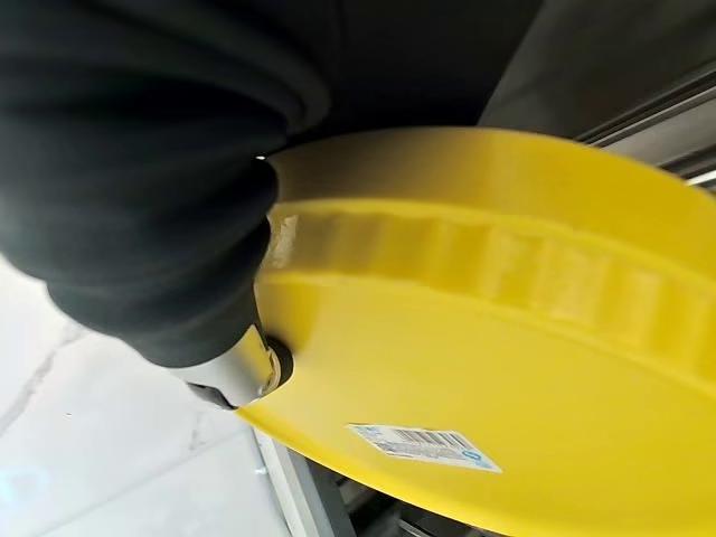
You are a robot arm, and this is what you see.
Prompt: What is the distance between the camera and the surface at (552, 511), in centimeters? No need to be exact.
Response: about 16 centimetres

Prompt: How much distance separates the camera from the surface at (312, 363), in centimeters? No need to be exact.
Response: about 13 centimetres

Prompt: Depth to the surface at (302, 138), please. I need it in centimeters. No need to be exact.
Response: about 9 centimetres

Prompt: Quick one: how much further out is the surface at (622, 507) than the surface at (367, 272), in centimeters? No need to be exact.
Response: about 6 centimetres

